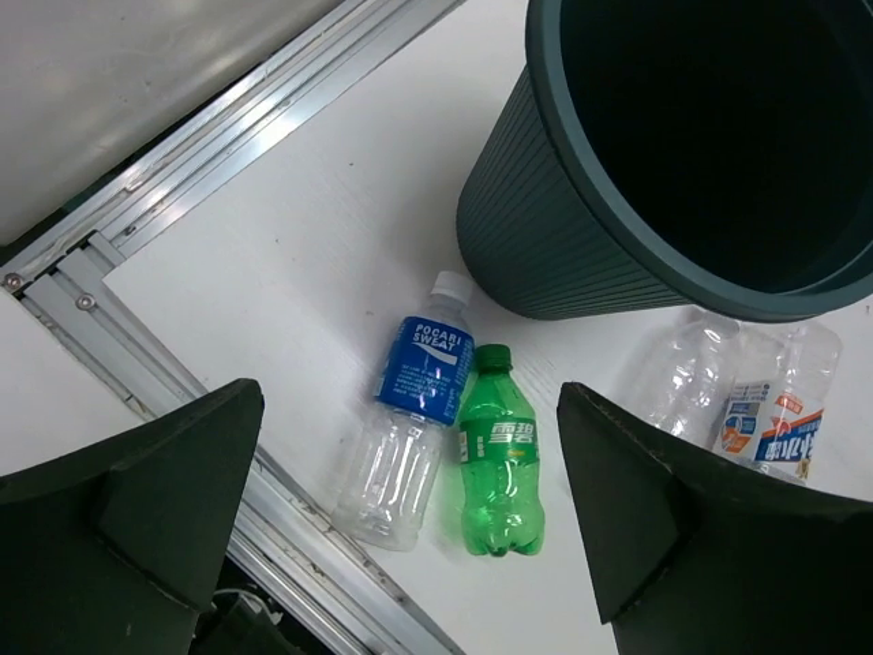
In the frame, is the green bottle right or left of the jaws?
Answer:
right
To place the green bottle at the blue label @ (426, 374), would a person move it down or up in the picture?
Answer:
up
